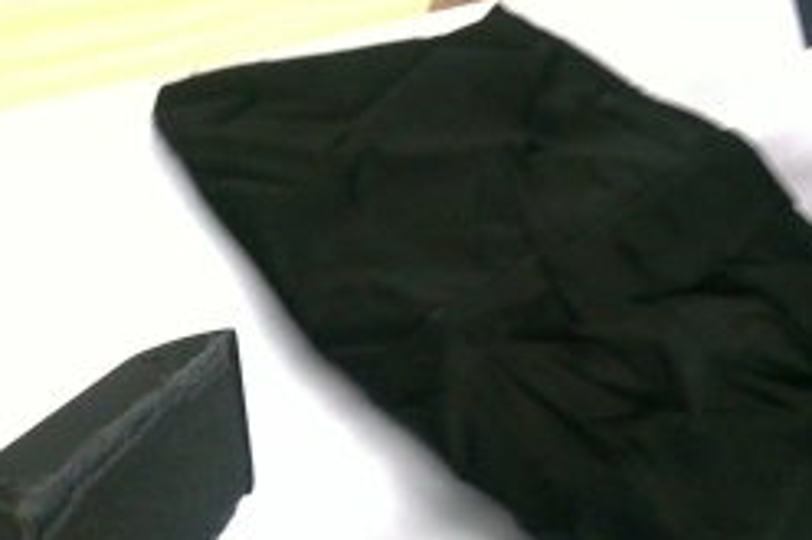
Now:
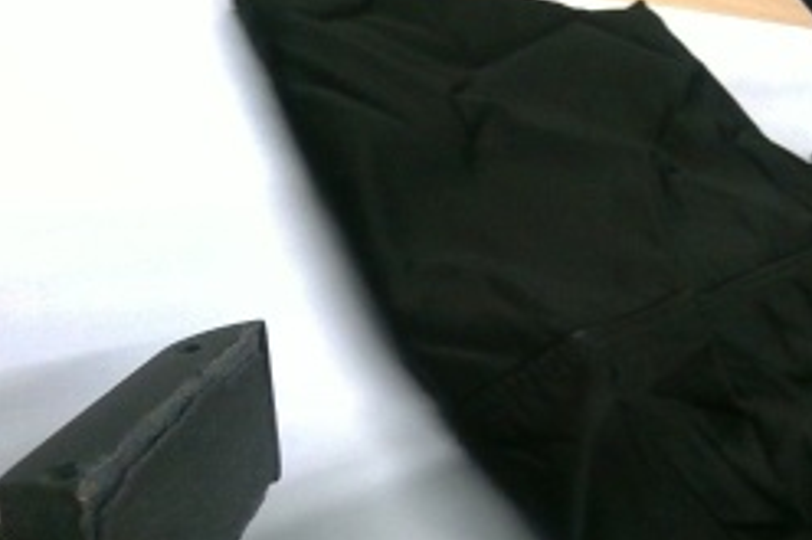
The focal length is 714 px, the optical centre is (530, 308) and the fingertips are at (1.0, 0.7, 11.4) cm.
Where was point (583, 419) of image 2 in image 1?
[446, 373]
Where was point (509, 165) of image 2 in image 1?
[385, 192]
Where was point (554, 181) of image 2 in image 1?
[424, 195]
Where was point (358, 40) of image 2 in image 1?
[249, 132]
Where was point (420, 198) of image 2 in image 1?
[316, 241]
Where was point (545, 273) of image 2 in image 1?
[418, 271]
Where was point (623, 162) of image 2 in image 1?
[486, 158]
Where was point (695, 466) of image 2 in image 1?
[554, 386]
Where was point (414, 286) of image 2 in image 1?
[319, 309]
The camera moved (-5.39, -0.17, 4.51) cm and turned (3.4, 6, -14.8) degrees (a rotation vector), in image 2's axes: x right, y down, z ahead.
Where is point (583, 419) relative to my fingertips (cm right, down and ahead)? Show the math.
In image 1: (446, 373)
Lens distortion: small
Corrected for the turn = (446, 373) rotated by (-3.4, -6, 14.8) degrees = (349, 383)
Disparity in x = 349 - 583 = -234 px
Pixels from centre = 349 - 530 = -181 px
Depth = (focal length × move right - pixels from centre × move ahead) / disparity = (714 × (-5.39) - (-181) × 4.51) / (-234) = (-3848.46 - (-816.31)) / (-234) = -3032.15 / (-234) = 13.0 cm
Right of the camera = (x - centre x) × depth / focal length = (583 - 530) × 13.0 / 714 = 1.0 cm
Down from the camera = (y - centre y) × depth / focal length = (419 - 308) × 13.0 / 714 = 2.0 cm
Offset = (right, down, depth) - fingertips = (1.0, 2.0, 13.0) - (1.0, 0.7, 11.4) = (0.0, 1.3, 1.6) cm
Between the fingers? maybe
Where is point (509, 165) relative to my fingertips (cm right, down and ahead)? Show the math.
In image 1: (385, 192)
Lens distortion: small
Corrected for the turn = (385, 192) rotated by (-3.4, -6, 14.8) degrees = (338, 189)
Disparity in x = 338 - 509 = -171 px
Pixels from centre = 338 - 530 = -192 px
Depth = (focal length × move right - pixels from centre × move ahead) / disparity = (714 × (-5.39) - (-192) × 4.51) / (-171) = (-3848.46 - (-865.92)) / (-171) = -2982.54 / (-171) = 17.4 cm
Right of the camera = (x - centre x) × depth / focal length = (509 - 530) × 17.4 / 714 = -0.5 cm
Down from the camera = (y - centre y) × depth / focal length = (165 - 308) × 17.4 / 714 = -3.5 cm
Offset = (right, down, depth) - fingertips = (-0.5, -3.5, 17.4) - (1.0, 0.7, 11.4) = (-1.5, -4.2, 6.0) cm
Between the fingers? no
